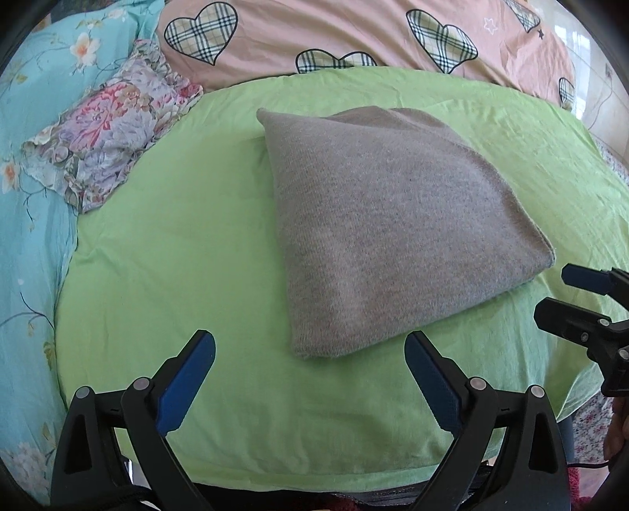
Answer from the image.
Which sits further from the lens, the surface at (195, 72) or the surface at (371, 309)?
surface at (195, 72)

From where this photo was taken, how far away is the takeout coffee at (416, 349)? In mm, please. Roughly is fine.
Not in the image.

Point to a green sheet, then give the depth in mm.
(177, 251), 218 mm

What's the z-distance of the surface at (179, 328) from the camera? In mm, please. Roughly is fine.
171

